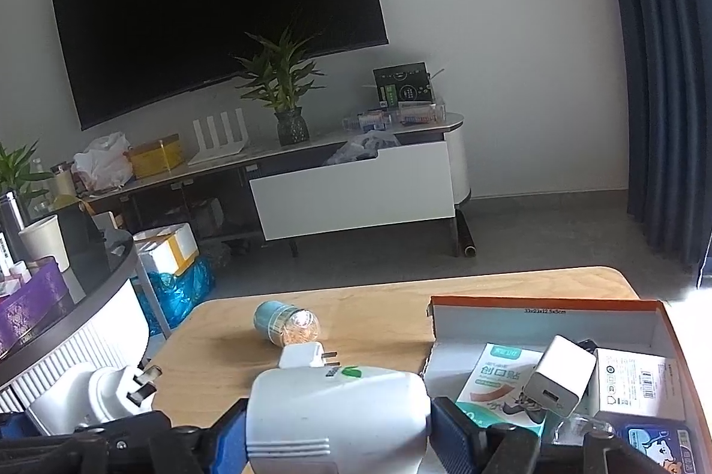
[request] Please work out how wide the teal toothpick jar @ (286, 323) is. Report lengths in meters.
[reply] 0.046m
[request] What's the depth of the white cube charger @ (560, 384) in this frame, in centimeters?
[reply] 27.6cm
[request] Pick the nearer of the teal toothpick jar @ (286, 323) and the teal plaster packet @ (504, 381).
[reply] The teal plaster packet
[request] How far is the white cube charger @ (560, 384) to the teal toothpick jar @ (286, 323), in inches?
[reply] 10.5in
